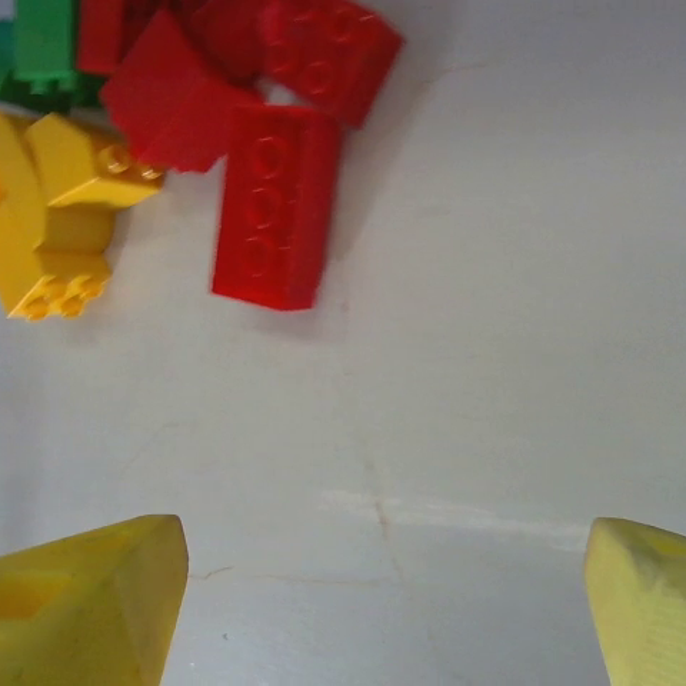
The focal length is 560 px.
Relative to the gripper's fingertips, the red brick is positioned 0.036 m to the left, 0.032 m up and 0.112 m forward.
